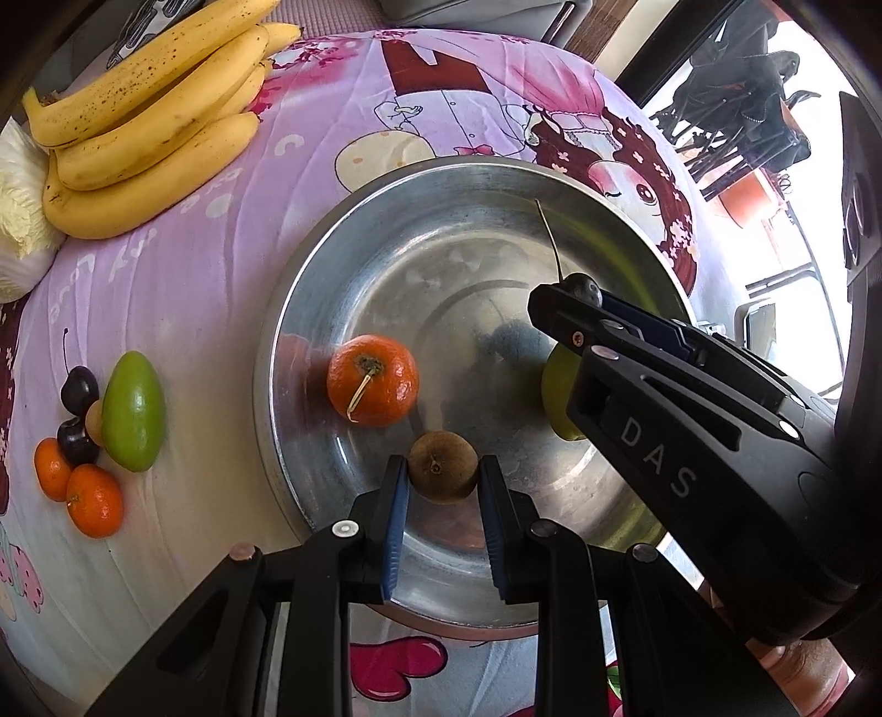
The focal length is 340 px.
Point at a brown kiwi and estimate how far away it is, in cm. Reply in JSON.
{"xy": [442, 461], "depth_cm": 11.2}
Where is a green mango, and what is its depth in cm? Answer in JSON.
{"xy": [558, 374], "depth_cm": 14.3}
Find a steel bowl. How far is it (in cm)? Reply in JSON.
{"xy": [433, 257], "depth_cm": 16.7}
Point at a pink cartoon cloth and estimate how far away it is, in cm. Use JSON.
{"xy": [350, 108], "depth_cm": 17.4}
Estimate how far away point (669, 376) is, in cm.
7.0
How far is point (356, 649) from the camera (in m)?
0.126
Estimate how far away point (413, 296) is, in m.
0.163
